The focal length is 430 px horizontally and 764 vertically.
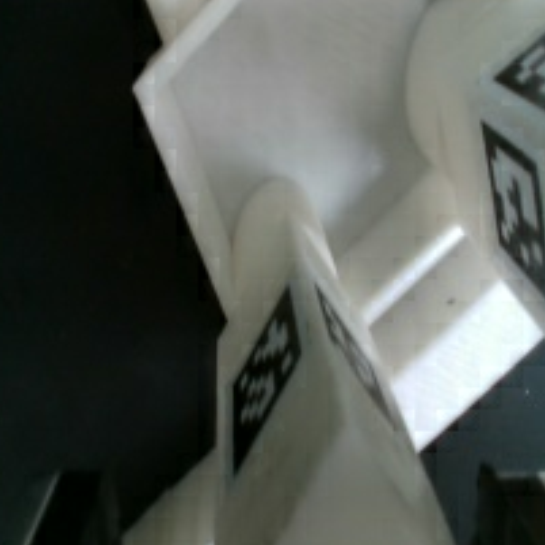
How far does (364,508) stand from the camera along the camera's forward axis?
6.6cm

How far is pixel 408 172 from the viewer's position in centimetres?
15.6

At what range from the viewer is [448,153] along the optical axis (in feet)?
0.418

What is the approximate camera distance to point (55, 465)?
16.7 cm

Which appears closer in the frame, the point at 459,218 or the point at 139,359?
the point at 459,218

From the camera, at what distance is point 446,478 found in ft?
0.625

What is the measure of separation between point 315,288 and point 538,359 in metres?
0.134

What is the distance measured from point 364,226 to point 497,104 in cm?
6.6

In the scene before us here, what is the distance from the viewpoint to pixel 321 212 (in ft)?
0.512

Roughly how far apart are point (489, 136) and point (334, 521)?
0.223 ft

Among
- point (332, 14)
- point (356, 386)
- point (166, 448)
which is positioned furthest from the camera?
point (166, 448)

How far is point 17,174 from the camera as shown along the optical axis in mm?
141

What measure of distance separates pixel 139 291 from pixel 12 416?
0.185ft

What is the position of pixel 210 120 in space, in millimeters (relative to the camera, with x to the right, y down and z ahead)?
(-21, -29, 144)

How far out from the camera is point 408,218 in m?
0.149

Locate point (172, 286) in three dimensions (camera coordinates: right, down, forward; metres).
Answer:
(-0.037, 0.003, 0.155)

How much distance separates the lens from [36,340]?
15.4 cm

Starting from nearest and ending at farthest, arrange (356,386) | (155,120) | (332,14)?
1. (356,386)
2. (155,120)
3. (332,14)

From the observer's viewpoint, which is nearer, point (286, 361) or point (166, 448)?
point (286, 361)

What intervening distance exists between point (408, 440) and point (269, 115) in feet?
0.259

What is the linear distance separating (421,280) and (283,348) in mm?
86

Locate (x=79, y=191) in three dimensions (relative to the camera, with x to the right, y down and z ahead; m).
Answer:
(-0.065, -0.015, 0.144)
